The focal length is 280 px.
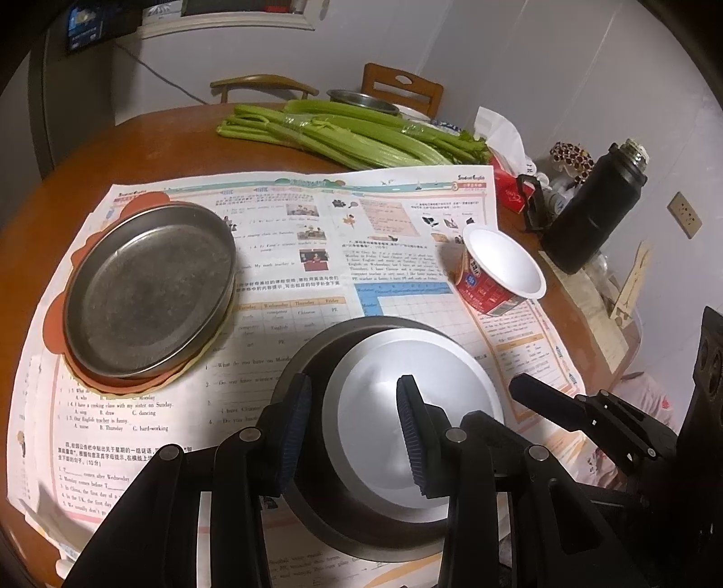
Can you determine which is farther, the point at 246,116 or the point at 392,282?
the point at 246,116

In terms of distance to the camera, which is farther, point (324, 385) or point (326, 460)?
point (324, 385)

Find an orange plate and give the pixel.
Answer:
(54,312)

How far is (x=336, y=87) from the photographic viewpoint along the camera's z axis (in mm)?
1054

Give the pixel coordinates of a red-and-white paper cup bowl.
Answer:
(497, 272)

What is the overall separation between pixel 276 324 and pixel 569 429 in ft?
0.69

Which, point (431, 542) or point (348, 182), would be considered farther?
point (348, 182)

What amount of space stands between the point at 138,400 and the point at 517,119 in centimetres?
124.4

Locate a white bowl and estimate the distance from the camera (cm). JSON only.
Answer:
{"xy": [365, 422], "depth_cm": 13.6}

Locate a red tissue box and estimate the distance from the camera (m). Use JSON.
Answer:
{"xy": [511, 190], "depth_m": 0.449}

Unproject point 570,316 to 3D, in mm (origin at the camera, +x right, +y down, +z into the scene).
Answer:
(331, 11, 338)

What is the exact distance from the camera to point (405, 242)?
0.30 meters

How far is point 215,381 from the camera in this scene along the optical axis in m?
0.16

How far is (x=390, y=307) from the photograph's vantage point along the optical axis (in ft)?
0.78

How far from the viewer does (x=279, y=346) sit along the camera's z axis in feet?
0.62

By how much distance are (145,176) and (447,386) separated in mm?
422

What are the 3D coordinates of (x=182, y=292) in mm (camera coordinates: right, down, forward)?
(-117, -11, 161)

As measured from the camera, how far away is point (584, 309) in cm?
36.9

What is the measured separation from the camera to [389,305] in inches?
9.37

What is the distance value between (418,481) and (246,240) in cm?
23.8

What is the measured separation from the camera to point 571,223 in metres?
0.37

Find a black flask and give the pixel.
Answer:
(597, 204)

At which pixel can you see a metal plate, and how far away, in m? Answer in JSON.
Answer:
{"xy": [149, 290], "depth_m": 0.156}
